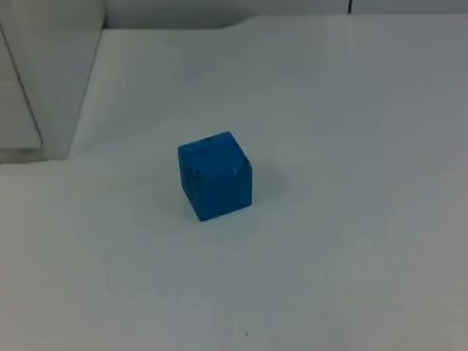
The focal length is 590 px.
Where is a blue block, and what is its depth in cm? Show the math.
Position in the image: (215, 175)
Edge pixels: (204, 139), (229, 213)
Apparent span = √((229 - 204)² + (213 - 139)²) = 78 px
Physical span ≈ 6.8 cm
Depth = focal length · physical span / apparent span = 590 · 6.8 / 78 = 51.4 cm
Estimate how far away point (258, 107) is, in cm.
62.2
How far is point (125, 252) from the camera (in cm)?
50.3
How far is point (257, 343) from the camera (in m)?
0.44
